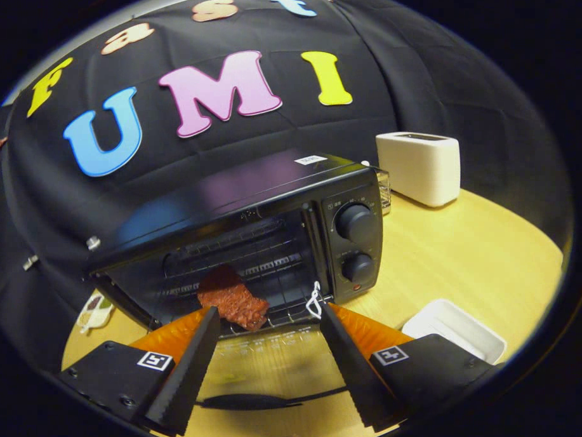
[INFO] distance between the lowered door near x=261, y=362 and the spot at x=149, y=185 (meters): 0.656
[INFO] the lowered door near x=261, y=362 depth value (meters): 0.186
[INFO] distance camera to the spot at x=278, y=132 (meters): 0.640
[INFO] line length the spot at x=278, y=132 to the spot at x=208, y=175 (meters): 0.283
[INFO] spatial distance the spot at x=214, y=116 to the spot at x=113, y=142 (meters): 0.362
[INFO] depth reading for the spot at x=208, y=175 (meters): 0.622
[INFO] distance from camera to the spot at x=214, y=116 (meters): 0.556
